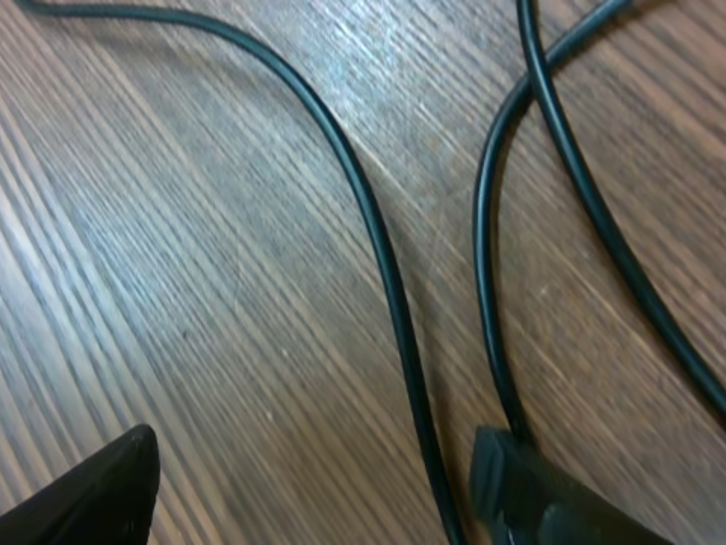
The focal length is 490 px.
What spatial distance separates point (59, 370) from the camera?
12.9cm

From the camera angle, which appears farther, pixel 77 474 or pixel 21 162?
pixel 21 162

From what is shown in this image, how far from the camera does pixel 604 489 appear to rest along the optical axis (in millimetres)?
96

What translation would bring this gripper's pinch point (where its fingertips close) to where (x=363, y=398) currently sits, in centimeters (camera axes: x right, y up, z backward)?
(0.8, 0.7, -1.4)

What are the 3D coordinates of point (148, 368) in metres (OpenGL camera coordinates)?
(-0.055, -0.025, -0.122)

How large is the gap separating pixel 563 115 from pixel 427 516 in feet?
0.282

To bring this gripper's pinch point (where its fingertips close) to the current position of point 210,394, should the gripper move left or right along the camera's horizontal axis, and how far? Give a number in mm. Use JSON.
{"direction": "left", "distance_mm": 29}

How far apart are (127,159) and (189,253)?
0.109 feet

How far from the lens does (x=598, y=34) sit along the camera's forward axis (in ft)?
0.333

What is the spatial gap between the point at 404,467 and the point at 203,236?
0.072 m

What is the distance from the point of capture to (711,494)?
3.62 inches

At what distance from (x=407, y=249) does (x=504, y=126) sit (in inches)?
1.26

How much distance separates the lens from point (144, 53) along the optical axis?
129 millimetres

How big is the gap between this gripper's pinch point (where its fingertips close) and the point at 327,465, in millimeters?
17

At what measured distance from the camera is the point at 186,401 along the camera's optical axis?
0.389ft

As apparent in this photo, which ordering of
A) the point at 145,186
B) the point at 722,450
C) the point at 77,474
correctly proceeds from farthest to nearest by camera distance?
the point at 145,186, the point at 722,450, the point at 77,474

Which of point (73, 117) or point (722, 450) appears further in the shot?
point (73, 117)

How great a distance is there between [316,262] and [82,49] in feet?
0.316

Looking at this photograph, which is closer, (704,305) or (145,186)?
(704,305)

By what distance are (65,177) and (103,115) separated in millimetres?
21

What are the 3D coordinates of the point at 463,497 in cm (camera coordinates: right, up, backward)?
(2.0, -4.6, -10.2)

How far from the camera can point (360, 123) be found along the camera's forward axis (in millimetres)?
112

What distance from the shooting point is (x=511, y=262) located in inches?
4.04

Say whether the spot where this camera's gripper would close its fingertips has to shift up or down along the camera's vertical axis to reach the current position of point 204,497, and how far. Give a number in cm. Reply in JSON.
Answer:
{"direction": "down", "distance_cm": 2.0}

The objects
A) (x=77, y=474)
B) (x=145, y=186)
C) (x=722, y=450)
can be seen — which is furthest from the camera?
(x=145, y=186)

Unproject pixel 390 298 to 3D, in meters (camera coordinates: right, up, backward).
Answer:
(0.006, -0.006, -0.105)

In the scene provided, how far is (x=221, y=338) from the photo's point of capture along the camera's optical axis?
11.7 centimetres
